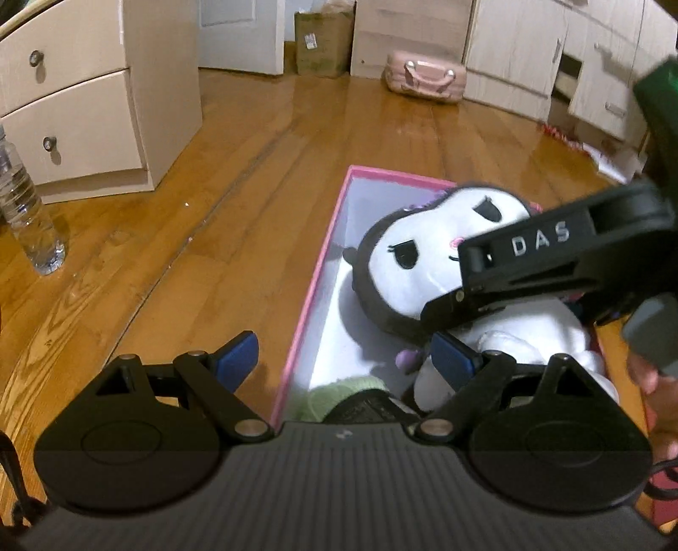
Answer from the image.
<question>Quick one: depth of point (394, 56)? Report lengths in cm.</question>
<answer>approximately 87.3 centimetres</answer>
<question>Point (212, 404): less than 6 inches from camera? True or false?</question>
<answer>true</answer>
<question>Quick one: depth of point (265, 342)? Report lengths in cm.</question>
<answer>approximately 27.1 centimetres</answer>
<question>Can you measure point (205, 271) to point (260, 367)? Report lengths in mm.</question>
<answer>approximately 135 millimetres</answer>
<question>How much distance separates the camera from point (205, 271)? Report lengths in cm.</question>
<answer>approximately 32.3 centimetres</answer>
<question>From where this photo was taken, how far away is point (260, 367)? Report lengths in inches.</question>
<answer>approximately 9.9 inches</answer>
